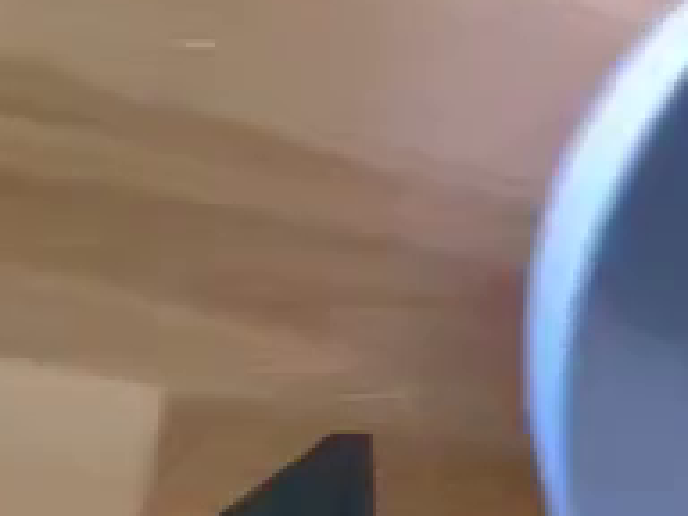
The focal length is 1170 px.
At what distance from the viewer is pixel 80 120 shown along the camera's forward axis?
210 mm

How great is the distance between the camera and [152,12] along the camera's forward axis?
0.206 metres

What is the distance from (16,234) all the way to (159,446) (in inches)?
1.89

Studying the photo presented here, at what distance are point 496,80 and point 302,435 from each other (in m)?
0.078

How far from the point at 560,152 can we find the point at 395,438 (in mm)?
65

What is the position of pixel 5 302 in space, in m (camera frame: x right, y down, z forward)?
(-0.060, 0.008, 0.216)

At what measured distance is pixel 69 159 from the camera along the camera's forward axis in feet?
0.693

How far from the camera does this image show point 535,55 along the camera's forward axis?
8.51 inches

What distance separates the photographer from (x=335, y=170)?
0.217 m

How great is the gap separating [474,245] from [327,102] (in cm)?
3.9

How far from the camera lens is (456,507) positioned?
0.238 meters

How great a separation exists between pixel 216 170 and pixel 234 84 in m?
0.016

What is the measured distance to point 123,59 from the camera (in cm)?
20.8

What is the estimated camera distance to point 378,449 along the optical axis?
233mm

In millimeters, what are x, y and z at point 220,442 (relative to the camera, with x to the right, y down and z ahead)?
(-23, 36, 228)

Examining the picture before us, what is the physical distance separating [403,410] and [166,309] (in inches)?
1.97

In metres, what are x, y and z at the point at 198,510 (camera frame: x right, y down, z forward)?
(-0.028, 0.050, 0.231)

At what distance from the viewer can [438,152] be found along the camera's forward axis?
21.9 centimetres
